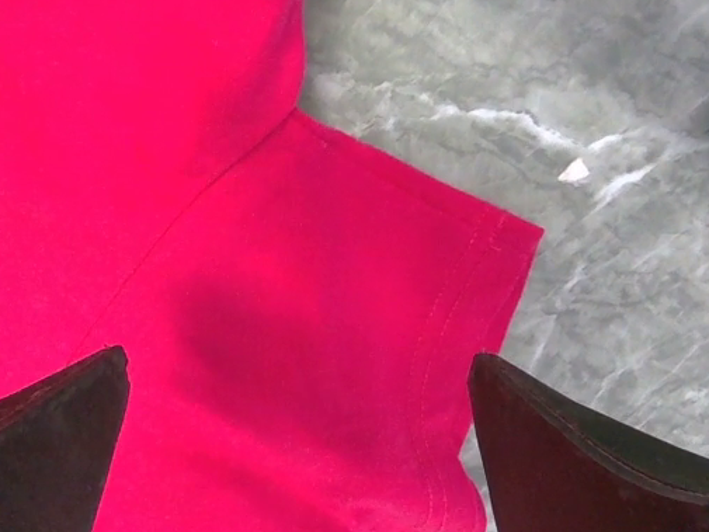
* **more distant: pixel 403,459 or pixel 233,256:** Pixel 403,459.
* **estimated depth of pixel 68,69:** 14.9 cm.
* **depth at pixel 461,487:** 21.9 cm.
* **pixel 11,388 or pixel 676,221 in front:** Pixel 11,388.
* **pixel 591,125 camera depth:** 19.3 cm.
* **pixel 591,125 to pixel 11,388 dist:** 19.1 cm.
